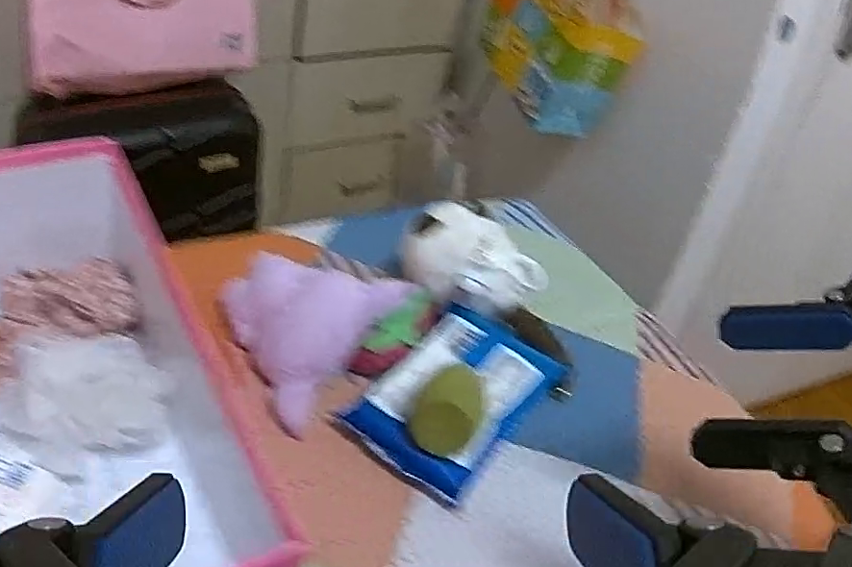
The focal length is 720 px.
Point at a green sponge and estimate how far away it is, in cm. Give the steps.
Position in the image: (448, 409)
Edge pixels: (420, 449), (478, 374)
Span in pixels = √((478 - 420)² + (449 - 374)²) = 95 px
Physical span ≈ 4.9 cm
Depth = focal length · physical span / span in pixels = 720 · 4.9 / 95 = 37.1 cm
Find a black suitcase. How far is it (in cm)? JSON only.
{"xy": [188, 158], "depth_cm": 93.9}
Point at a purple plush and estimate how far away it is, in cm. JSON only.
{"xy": [304, 321], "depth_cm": 39.4}
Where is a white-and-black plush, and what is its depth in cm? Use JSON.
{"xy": [458, 249], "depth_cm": 44.1}
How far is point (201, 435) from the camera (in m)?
0.303
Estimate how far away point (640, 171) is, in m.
0.997
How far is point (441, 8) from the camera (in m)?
1.272
